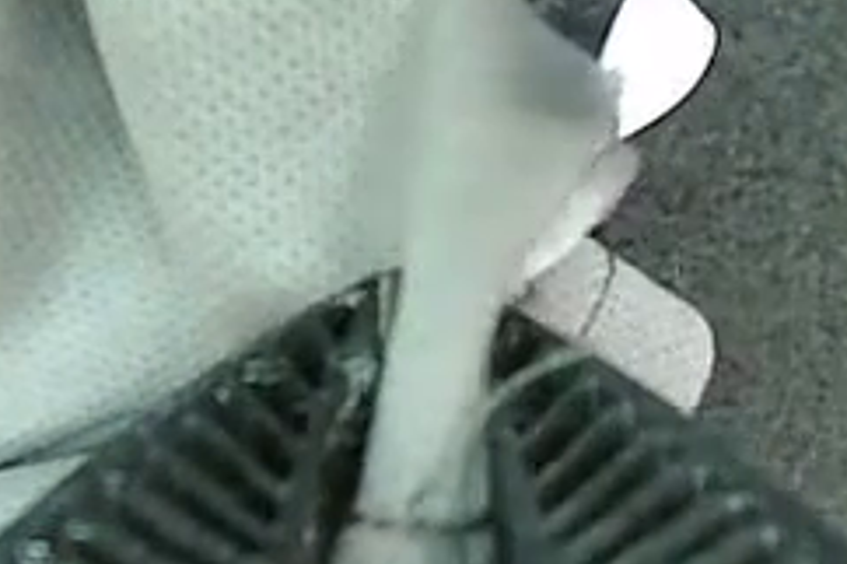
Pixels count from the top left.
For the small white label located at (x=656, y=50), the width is 1.1 centimetres.
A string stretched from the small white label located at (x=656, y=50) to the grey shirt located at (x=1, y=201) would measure 6.3 centimetres.
